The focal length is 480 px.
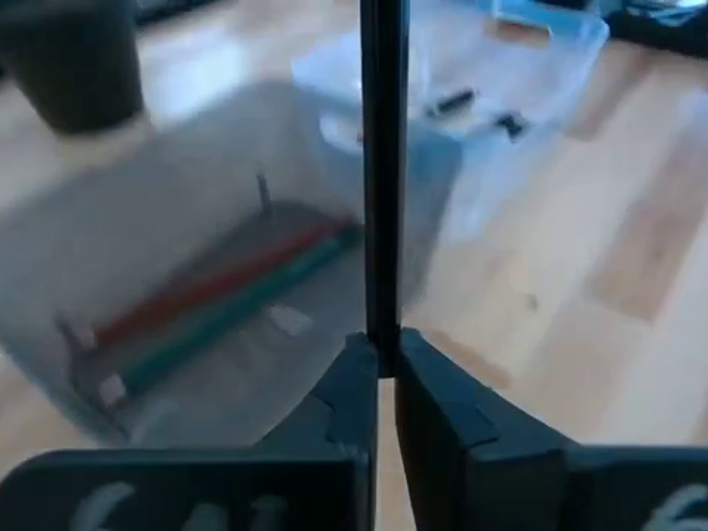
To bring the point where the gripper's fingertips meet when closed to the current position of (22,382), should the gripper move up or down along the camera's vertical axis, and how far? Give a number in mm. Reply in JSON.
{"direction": "down", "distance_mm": 39}

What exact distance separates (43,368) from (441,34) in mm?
505

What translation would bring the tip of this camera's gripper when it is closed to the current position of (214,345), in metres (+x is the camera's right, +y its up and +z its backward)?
(-0.080, -0.022, -0.139)

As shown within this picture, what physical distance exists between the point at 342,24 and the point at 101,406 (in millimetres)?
495

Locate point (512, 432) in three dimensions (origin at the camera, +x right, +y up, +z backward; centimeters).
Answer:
(2.0, -2.2, -6.2)

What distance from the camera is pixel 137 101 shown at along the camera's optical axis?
0.406m

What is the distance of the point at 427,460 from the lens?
76mm

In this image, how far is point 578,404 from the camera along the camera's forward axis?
0.764 ft

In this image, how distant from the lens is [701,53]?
0.497 meters

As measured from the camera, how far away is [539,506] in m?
0.042

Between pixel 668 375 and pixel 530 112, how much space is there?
26.0 cm

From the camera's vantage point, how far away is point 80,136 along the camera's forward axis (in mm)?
385

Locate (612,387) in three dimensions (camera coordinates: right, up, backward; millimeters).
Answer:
(128, -61, -240)

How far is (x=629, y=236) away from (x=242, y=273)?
0.817 feet

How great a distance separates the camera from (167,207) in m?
0.263

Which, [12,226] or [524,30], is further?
[524,30]

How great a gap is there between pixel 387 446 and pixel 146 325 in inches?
5.61

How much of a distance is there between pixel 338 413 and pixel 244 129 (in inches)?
9.75

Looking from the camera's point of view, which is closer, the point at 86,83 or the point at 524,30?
the point at 86,83

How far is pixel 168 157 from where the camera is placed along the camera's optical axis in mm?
250

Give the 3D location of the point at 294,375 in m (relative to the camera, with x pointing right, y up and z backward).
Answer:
(-0.030, -0.055, -0.239)

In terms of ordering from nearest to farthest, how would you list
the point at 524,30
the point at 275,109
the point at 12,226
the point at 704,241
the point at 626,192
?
1. the point at 12,226
2. the point at 275,109
3. the point at 704,241
4. the point at 626,192
5. the point at 524,30

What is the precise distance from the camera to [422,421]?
0.076m

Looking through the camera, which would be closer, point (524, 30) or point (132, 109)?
point (132, 109)

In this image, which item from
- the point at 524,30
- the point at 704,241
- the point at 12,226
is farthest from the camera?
the point at 524,30

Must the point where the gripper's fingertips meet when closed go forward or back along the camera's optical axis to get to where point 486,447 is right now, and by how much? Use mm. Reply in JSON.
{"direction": "back", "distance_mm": 51}

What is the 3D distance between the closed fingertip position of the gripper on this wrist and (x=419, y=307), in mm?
164
